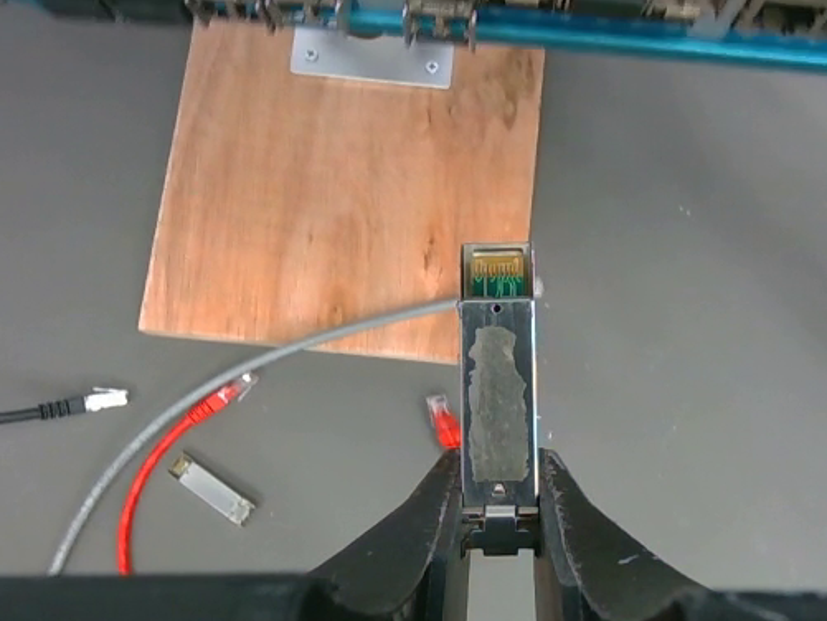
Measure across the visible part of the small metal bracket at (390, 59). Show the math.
Real size ≈ 9.9 cm
Edge pixels: (293, 49), (451, 66)
Apparent size = √((451 − 293)² + (66 − 49)²) = 159 px
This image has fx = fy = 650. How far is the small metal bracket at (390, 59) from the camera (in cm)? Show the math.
Distance from the camera = focal length × real size ÷ apparent size = 650 × 9.9 ÷ 159 = 40.5 cm
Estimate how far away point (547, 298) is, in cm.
40.0
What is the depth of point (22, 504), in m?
0.363
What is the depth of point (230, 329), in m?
0.376
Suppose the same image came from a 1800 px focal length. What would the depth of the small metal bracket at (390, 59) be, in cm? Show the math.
Distance from the camera = focal length × real size ÷ apparent size = 1800 × 9.9 ÷ 159 = 112.1 cm
